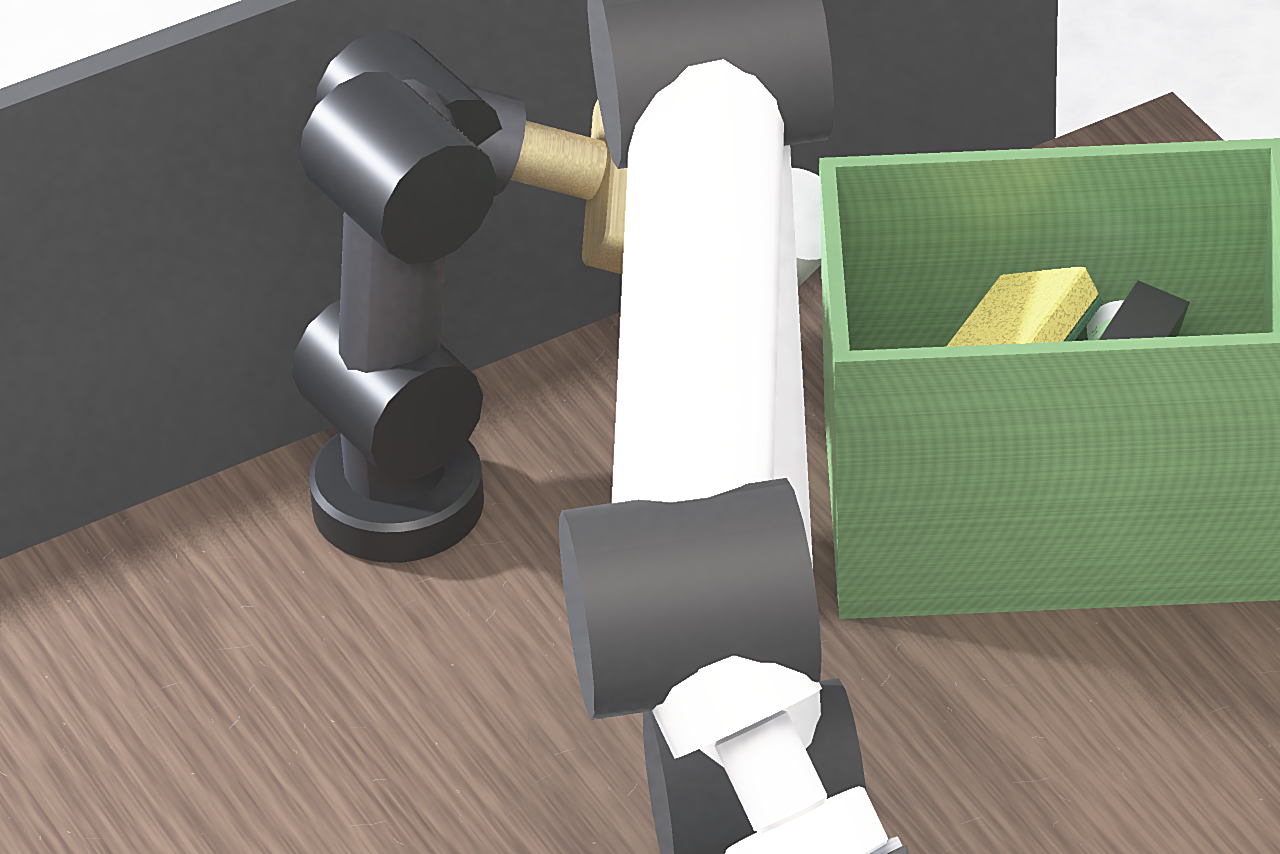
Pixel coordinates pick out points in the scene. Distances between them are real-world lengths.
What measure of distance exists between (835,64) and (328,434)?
0.531 m

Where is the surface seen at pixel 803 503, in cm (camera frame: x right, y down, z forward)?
(9.3, 4.3, 312.9)

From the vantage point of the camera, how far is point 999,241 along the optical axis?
141.47 inches

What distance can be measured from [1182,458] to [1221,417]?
4.1 cm

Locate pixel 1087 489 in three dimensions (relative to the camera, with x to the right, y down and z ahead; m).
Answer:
(0.282, 0.039, 3.483)

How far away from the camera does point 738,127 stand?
2.913 meters

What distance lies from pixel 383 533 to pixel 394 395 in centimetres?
11.6

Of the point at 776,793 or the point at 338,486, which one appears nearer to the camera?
the point at 776,793

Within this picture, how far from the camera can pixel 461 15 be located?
378.5 cm

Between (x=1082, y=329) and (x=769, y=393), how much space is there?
2.357 feet

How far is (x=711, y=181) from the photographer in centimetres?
288.9

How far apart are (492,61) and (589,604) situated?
114.1 cm

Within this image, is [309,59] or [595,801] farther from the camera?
[309,59]

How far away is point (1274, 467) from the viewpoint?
347.4 cm

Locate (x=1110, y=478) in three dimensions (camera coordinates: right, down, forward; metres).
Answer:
(0.296, 0.032, 3.477)

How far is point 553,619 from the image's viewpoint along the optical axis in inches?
140.28

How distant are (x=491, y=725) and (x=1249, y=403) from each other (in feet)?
1.702

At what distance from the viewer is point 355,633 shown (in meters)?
3.560

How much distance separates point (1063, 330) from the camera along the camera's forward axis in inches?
138.41

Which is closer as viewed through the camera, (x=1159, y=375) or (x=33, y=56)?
(x=1159, y=375)

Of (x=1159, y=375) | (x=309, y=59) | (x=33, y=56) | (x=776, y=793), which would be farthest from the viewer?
(x=33, y=56)

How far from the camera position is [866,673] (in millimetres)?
3515

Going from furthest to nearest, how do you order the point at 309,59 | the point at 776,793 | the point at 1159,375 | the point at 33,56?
the point at 33,56, the point at 309,59, the point at 1159,375, the point at 776,793
